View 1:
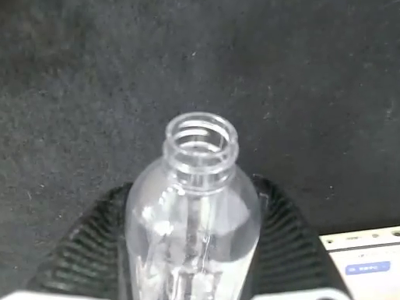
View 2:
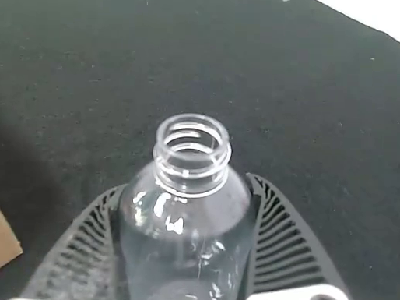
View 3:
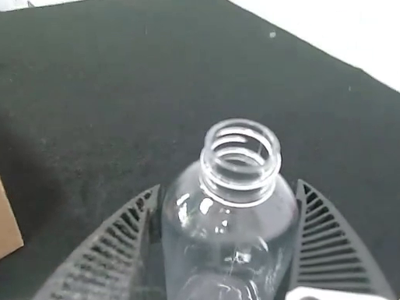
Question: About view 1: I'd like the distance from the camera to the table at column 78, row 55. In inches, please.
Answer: approximately 6.3 in

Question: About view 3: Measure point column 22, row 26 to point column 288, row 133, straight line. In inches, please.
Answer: approximately 11.4 in

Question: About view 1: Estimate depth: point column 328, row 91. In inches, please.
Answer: approximately 6.4 in

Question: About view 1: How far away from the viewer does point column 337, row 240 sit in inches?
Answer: approximately 7.7 in

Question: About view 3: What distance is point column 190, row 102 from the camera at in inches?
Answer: approximately 12.3 in

